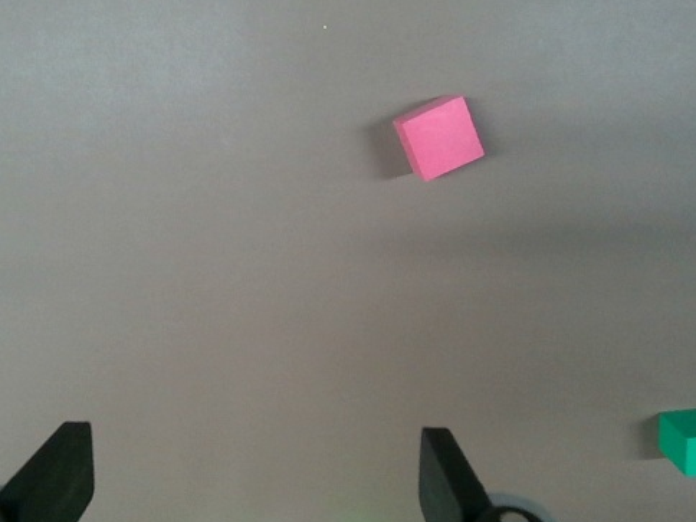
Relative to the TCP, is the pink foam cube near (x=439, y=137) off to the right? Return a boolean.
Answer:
True
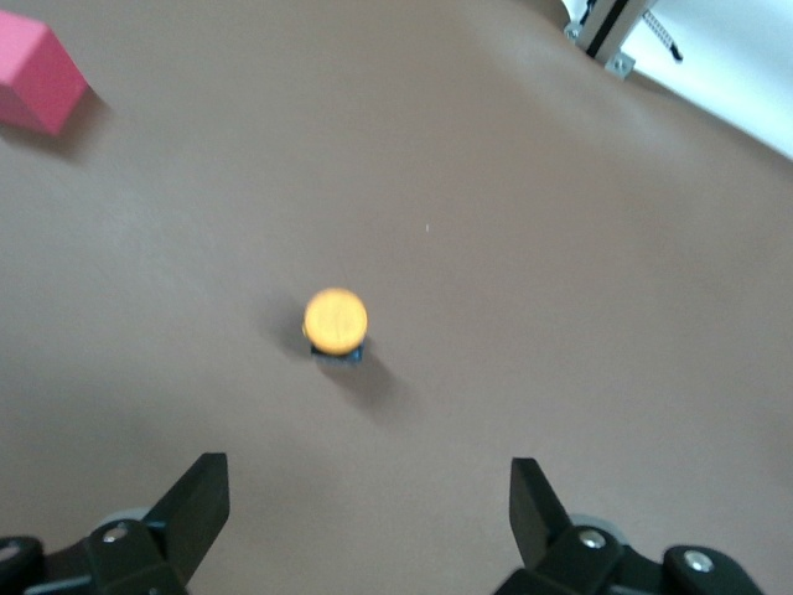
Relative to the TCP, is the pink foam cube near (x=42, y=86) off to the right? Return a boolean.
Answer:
False
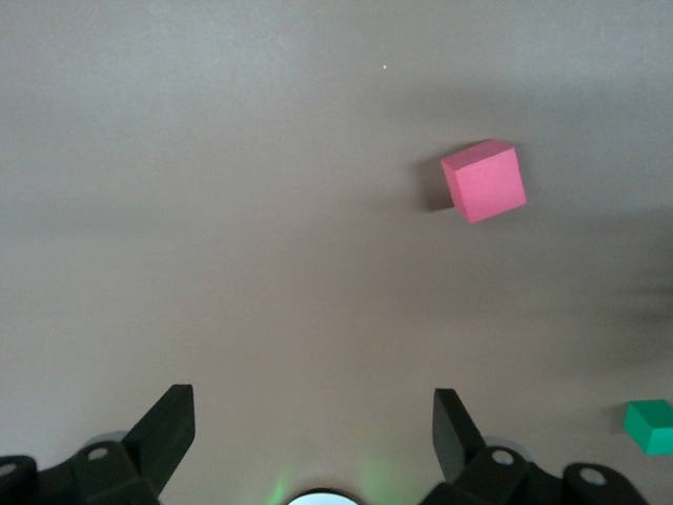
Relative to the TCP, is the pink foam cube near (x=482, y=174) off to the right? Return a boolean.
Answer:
True
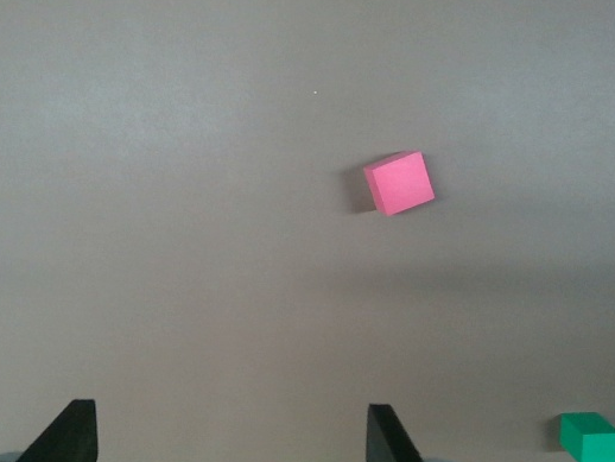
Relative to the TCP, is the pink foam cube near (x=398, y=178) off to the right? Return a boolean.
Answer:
True
